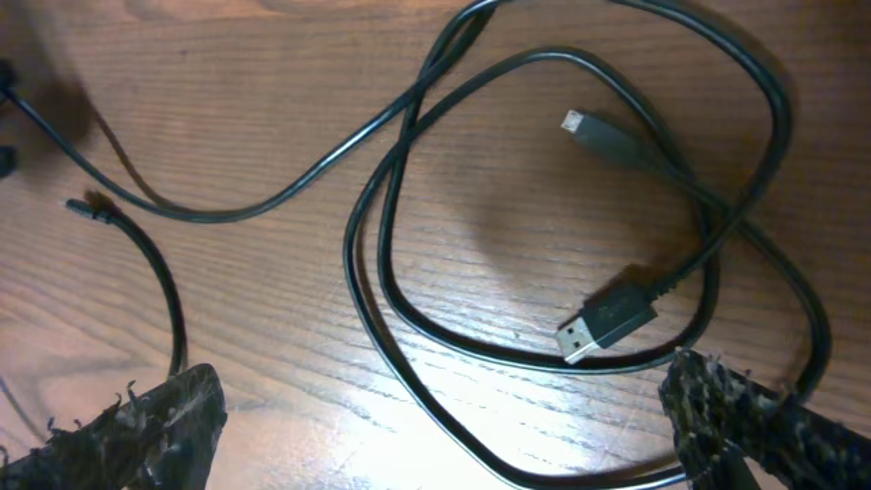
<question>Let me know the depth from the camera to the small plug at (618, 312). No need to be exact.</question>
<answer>14 centimeters</answer>
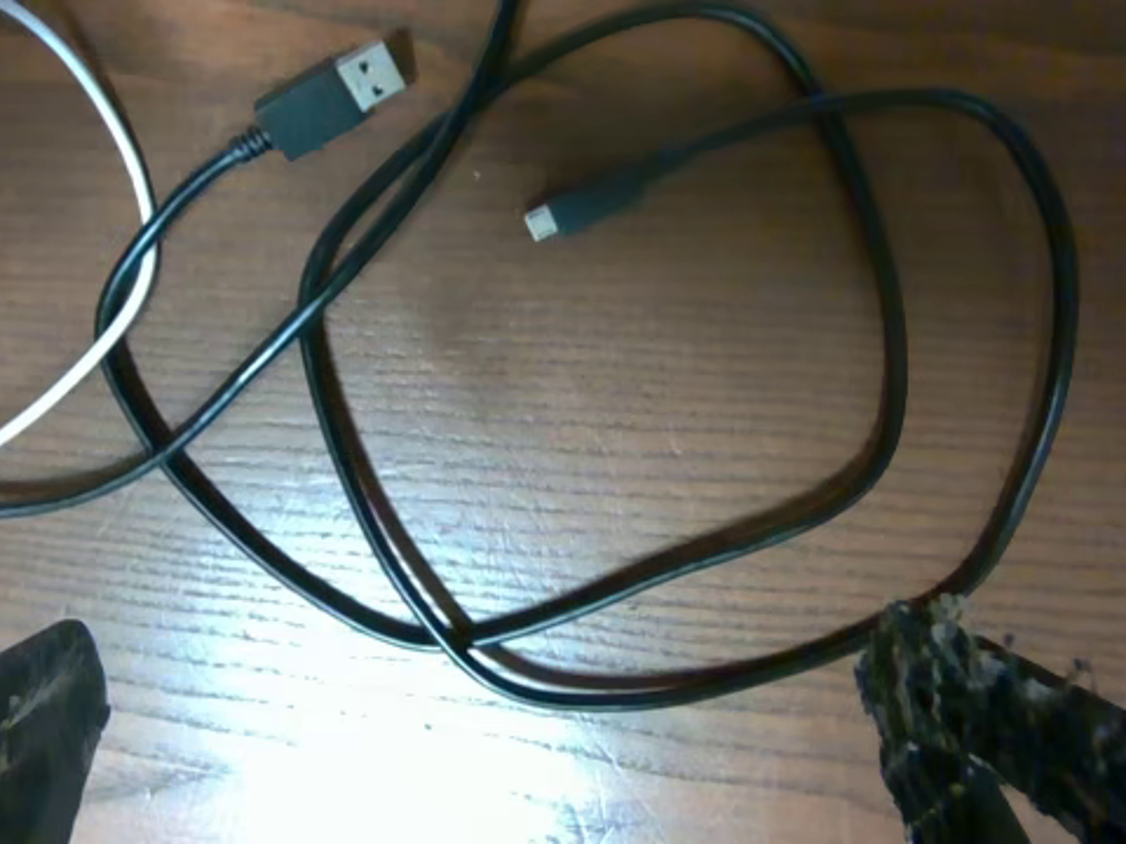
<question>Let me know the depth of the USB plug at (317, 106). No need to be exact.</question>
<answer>18 centimeters</answer>
